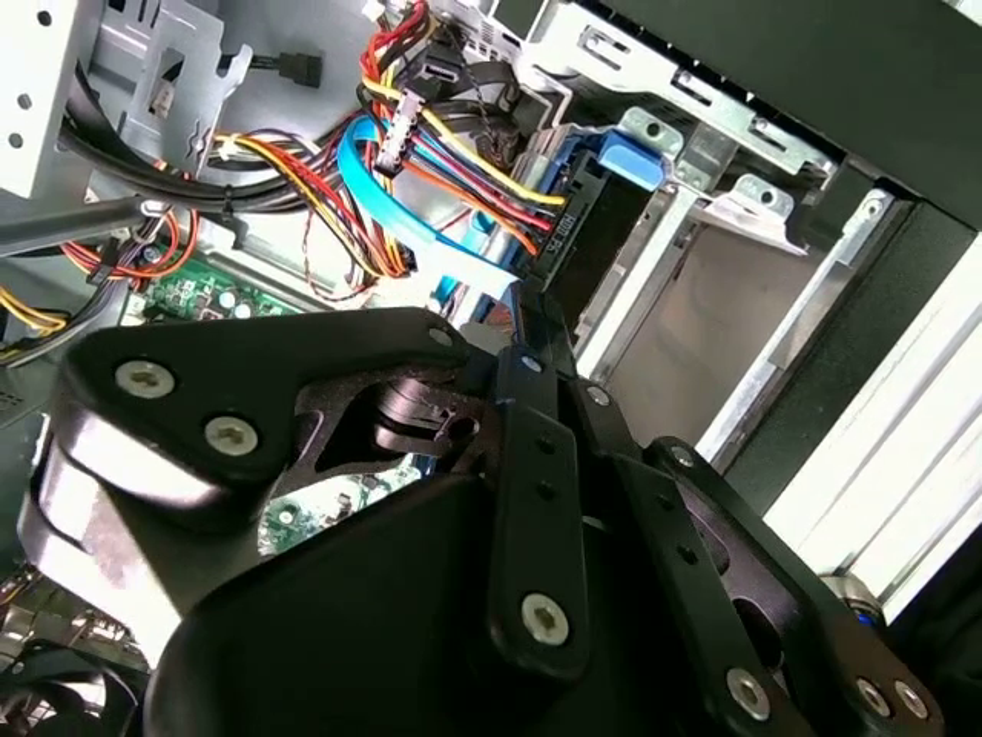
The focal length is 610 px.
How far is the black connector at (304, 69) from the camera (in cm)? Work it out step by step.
True span ≈ 2.0 cm
Edges: (278, 66), (321, 72)
Span in the image = √((321 − 278)² + (72 − 66)²) = 43 px
Depth = focal length × true span ÷ span in the image = 610 × 2.0 ÷ 43 = 28.4 cm
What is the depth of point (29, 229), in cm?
21.3
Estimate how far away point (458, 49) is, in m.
0.235
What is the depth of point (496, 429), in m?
0.099
